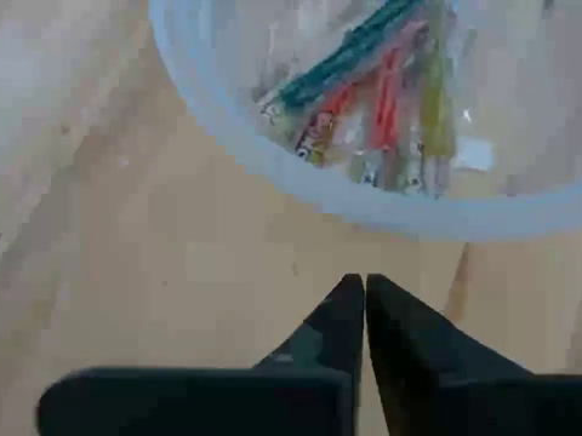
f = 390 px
Q1. Work out how far pixel (358, 327) is from the camera's viewpoint. Report lengths in metres.
A1. approximately 0.07 m

Q2. Along the viewing direction, how far away is pixel (570, 302)? Report lengths in metres.
A2. approximately 0.14 m

Q3. 0.1 m — is pixel (418, 342) closer than that to the camera? Answer yes or no.
A3. yes

Q4. What's the z-distance of pixel (312, 142) from the camera? Report lengths in metres.
A4. approximately 0.17 m

